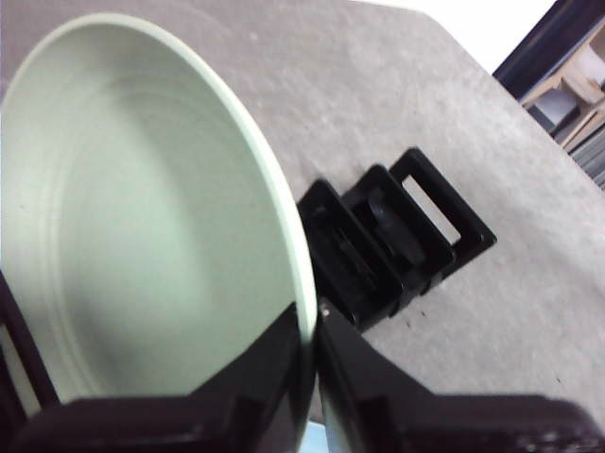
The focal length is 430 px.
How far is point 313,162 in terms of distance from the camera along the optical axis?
47.3 cm

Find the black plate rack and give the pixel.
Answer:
(406, 232)

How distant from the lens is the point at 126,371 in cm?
18.6

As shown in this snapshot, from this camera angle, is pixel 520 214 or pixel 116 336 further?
pixel 520 214

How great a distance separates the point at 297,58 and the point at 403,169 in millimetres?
263

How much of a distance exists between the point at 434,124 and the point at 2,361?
620 millimetres

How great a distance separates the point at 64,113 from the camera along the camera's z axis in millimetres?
185

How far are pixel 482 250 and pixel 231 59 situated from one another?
35.9 cm

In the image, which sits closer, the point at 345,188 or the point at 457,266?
the point at 457,266

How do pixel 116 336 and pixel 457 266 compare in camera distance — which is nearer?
pixel 116 336

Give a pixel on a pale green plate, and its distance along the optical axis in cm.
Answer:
[142, 216], 18.1 cm

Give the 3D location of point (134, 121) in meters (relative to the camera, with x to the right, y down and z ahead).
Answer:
(-0.071, -0.043, 0.175)

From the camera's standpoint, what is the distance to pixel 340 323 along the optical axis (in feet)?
0.366

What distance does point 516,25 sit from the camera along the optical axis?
1.464 metres

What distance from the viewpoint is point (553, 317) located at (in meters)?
0.510

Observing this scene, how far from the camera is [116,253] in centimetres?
18.9

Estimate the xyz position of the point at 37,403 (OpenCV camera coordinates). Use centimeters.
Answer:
(-13.0, 8.4, 20.5)

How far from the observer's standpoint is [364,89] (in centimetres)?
63.3

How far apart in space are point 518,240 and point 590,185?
37.6 cm
